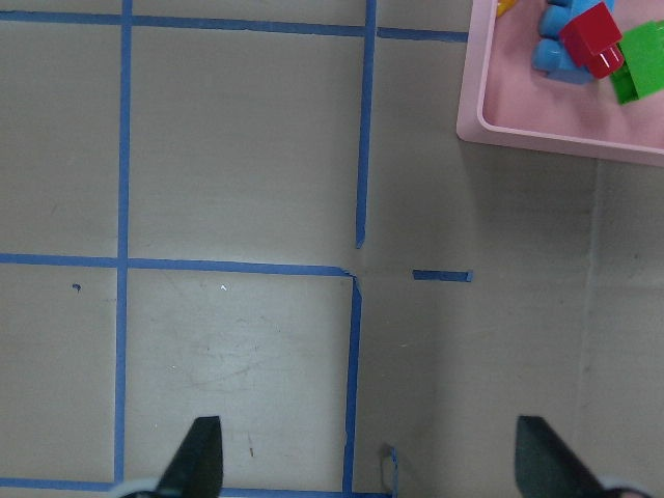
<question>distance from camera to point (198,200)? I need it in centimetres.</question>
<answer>48.7 cm</answer>
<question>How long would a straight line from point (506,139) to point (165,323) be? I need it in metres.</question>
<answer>0.382 m</answer>
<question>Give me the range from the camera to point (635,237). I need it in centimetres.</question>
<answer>49.5 cm</answer>
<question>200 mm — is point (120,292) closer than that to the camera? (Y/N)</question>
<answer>N</answer>
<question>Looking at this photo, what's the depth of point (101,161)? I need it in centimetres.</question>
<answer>48.3 cm</answer>
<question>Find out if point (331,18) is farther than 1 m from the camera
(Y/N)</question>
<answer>N</answer>
